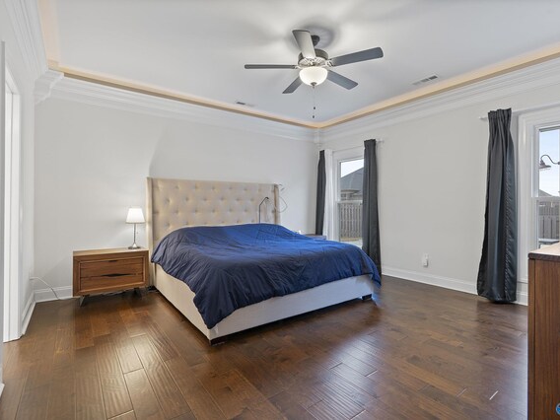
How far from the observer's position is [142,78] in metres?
3.58

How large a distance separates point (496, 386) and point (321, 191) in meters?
4.14

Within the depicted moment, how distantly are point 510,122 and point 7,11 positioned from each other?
4557mm

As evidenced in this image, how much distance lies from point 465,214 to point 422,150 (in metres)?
1.07

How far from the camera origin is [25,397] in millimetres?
1735

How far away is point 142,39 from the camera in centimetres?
275

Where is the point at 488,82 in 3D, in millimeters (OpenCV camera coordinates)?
(2430, -1486, 3351)

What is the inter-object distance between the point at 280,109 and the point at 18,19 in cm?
316

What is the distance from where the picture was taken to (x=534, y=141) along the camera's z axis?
318cm

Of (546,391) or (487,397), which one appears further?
(487,397)

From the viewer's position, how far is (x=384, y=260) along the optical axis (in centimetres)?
467

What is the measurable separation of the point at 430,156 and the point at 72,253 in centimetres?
474

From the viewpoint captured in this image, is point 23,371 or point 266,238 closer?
point 23,371

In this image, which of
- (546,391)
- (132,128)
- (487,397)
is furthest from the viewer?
(132,128)

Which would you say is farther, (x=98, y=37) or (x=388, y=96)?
(x=388, y=96)

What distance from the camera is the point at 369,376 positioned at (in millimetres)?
1886

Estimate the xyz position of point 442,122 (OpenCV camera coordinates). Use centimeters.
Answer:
(219, -118, 390)

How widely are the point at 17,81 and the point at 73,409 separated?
98.2 inches

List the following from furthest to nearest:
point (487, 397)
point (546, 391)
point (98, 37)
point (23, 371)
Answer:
point (98, 37) → point (23, 371) → point (487, 397) → point (546, 391)

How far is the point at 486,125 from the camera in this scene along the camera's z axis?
3468 millimetres

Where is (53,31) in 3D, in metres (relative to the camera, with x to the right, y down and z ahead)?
(-2.00, -1.58, 2.68)

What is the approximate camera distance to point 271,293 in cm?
256

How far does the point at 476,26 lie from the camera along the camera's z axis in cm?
244
